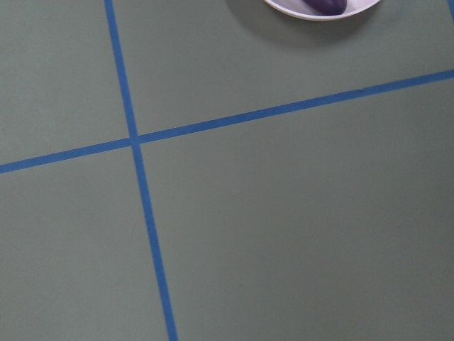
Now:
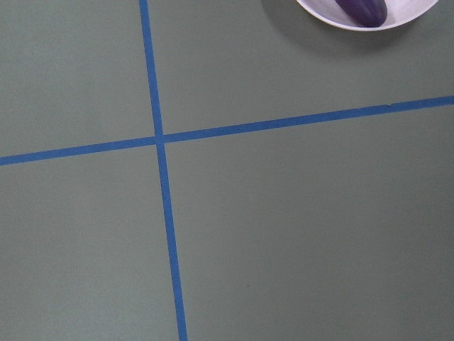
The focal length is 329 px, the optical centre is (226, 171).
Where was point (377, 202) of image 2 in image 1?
[359, 184]
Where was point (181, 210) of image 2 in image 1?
[161, 211]
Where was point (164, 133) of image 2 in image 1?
[138, 134]
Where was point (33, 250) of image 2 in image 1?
[4, 269]
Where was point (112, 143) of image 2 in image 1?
[85, 149]
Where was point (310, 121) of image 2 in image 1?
[284, 111]
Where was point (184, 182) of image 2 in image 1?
[162, 182]
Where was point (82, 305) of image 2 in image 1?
[60, 325]
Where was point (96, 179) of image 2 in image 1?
[69, 187]
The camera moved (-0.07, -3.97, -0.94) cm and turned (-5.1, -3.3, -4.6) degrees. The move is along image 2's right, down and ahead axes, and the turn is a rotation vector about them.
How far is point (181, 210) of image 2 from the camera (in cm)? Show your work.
Same point in image 1: (161, 211)
Lens distortion: small
With the camera's turn undone = (161, 211) rotated by (5.1, 3.3, 4.6) degrees = (179, 177)
Disparity in y = 177 - 210 = -33 px
Pixels from centre = 177 - 171 = 6 px
Depth = (focal length * move down - pixels from centre * move ahead) / disparity = (329 * (-3.97) - 6 * (-0.94)) / (-33) = (-1306.13 - (-5.64)) / (-33) = -1300.49 / (-33) = 39.4 cm
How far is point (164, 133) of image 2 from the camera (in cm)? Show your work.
Same point in image 1: (138, 134)
Lens distortion: small
With the camera's turn undone = (138, 134) rotated by (5.1, 3.3, 4.6) degrees = (161, 98)
Disparity in y = 98 - 133 = -35 px
Pixels from centre = 98 - 171 = -73 px
Depth = (focal length * move down - pixels from centre * move ahead) / disparity = (329 * (-3.97) - (-73) * (-0.94)) / (-35) = (-1306.13 - 68.62) / (-35) = -1374.75 / (-35) = 39.3 cm
